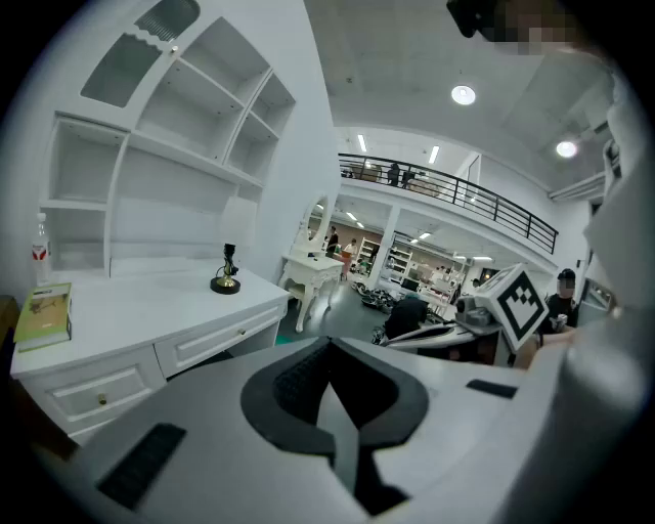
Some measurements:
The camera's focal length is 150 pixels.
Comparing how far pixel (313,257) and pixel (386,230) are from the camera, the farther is pixel (386,230).
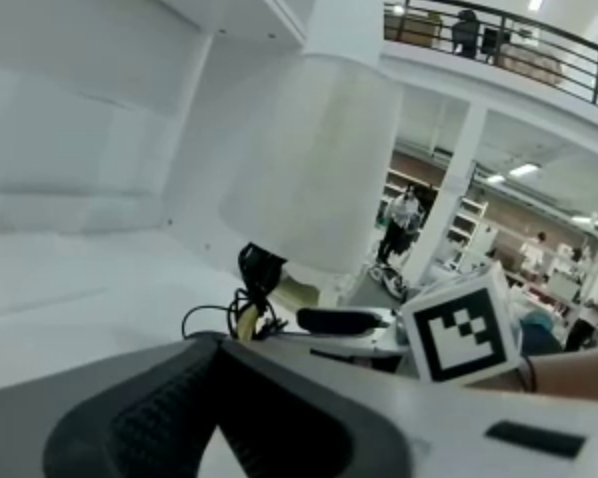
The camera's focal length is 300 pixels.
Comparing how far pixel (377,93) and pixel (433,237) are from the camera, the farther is pixel (433,237).
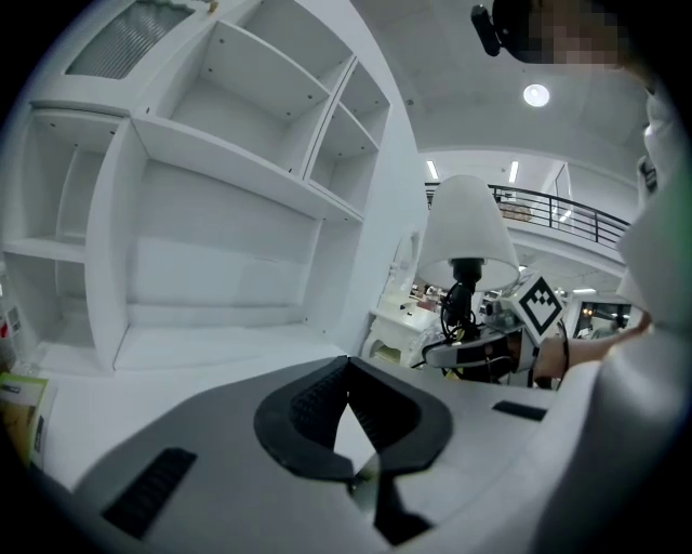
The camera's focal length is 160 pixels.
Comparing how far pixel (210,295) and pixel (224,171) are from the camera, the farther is pixel (210,295).
